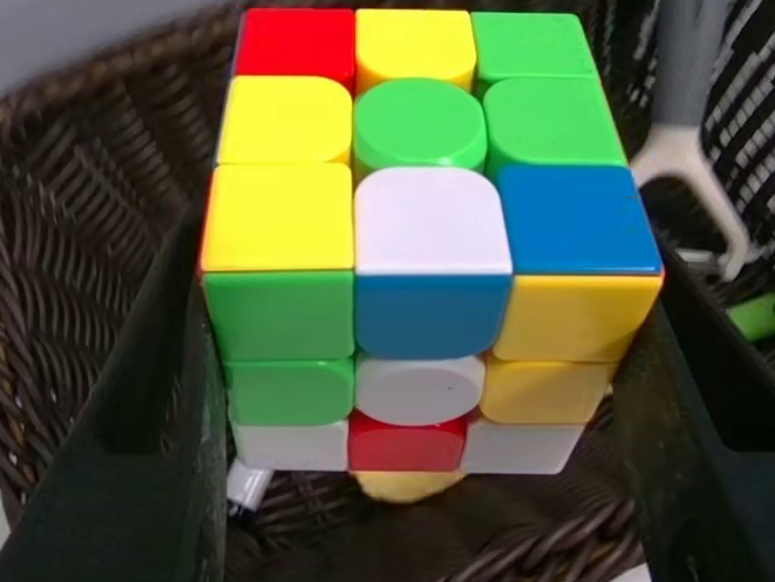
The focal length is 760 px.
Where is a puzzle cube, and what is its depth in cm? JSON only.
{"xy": [430, 270], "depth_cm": 8.9}
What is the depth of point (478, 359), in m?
0.10
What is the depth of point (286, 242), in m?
0.09
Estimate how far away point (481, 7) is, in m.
0.28
